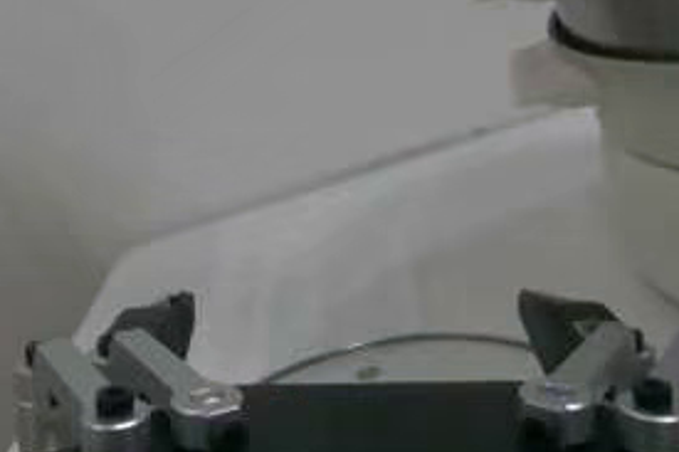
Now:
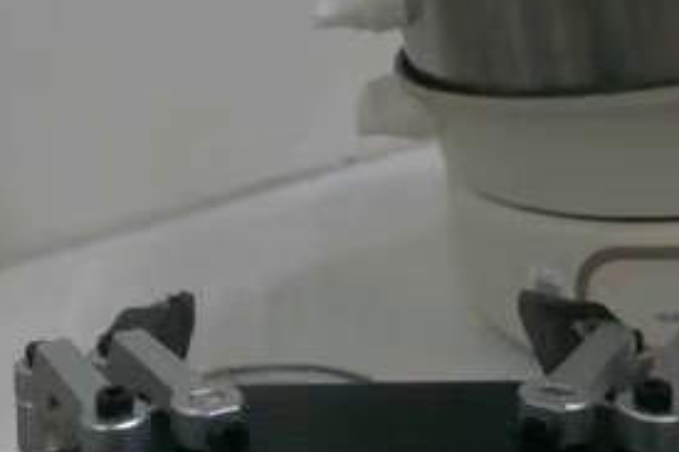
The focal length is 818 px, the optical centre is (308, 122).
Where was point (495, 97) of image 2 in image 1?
[664, 64]
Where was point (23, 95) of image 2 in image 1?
[159, 78]
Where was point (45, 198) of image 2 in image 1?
[183, 177]
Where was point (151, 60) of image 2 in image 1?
[280, 39]
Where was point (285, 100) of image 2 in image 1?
[412, 72]
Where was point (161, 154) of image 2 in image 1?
[292, 130]
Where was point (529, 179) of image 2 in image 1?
out of view
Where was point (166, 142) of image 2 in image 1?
[297, 118]
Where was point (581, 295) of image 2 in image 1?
out of view
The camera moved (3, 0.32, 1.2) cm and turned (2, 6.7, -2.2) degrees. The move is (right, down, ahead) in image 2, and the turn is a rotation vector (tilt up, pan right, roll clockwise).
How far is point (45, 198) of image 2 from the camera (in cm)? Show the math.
Same point in image 1: (183, 177)
Lens distortion: small
Corrected for the turn = (183, 177) rotated by (-2, -6.7, 2.2) degrees = (80, 201)
Shift in x = 80 - 45 = 35 px
Pixels from centre = 80 - 308 = -228 px
Depth = (focal length * move right - pixels from centre * move ahead) / shift = (818 * 3 - (-228) * 1.2) / 35 = (2454 - (-273.6)) / 35 = 2727.6 / 35 = 77.9 cm
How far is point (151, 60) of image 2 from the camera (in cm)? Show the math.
Same point in image 1: (280, 39)
Lens distortion: small
Corrected for the turn = (280, 39) rotated by (-2, -6.7, 2.2) degrees = (186, 64)
Shift in x = 186 - 151 = 35 px
Pixels from centre = 186 - 308 = -122 px
Depth = (focal length * move right - pixels from centre * move ahead) / shift = (818 * 3 - (-122) * 1.2) / 35 = (2454 - (-146.4)) / 35 = 2600.4 / 35 = 74.3 cm
